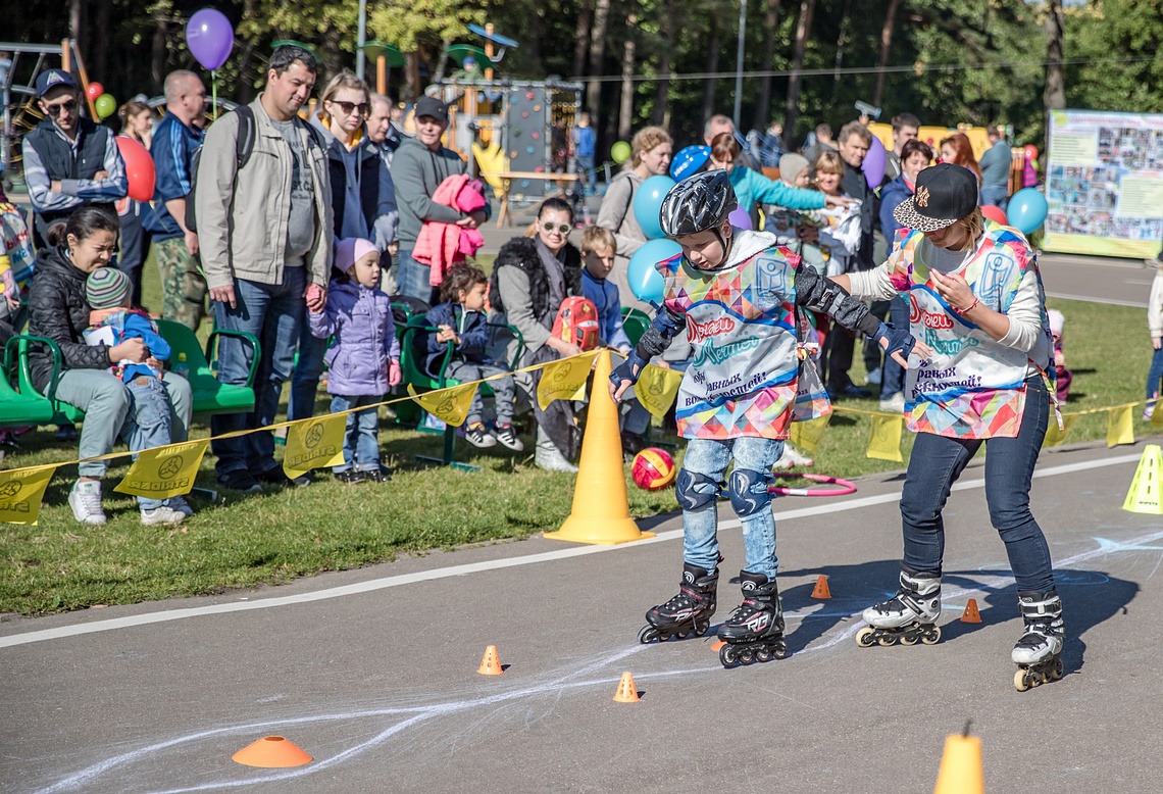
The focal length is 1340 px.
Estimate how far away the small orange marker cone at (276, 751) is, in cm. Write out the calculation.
Edge pixels: (232, 756), (311, 756)
Physical span ≈ 24.7 cm
Span in pixels = 311 − 232 = 79 px
Distance = focal length × physical span ÷ span in pixels = 1340 × 24.7 ÷ 79 = 419.0 cm
